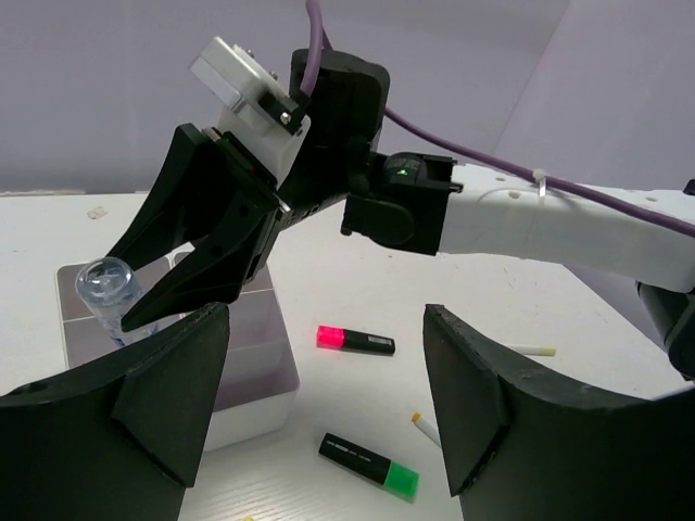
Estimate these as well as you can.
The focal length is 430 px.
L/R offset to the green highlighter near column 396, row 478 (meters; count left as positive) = -0.063
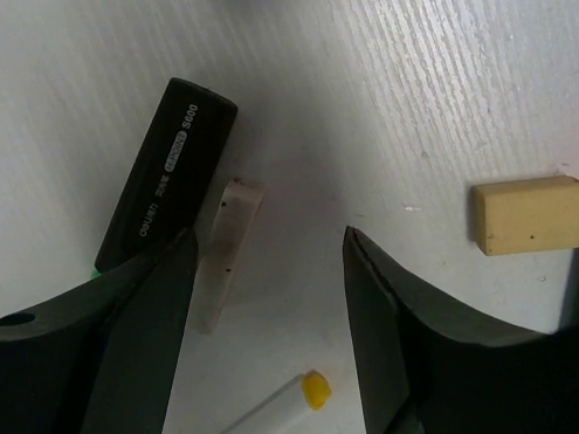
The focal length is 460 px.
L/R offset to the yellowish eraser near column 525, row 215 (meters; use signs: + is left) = -0.083
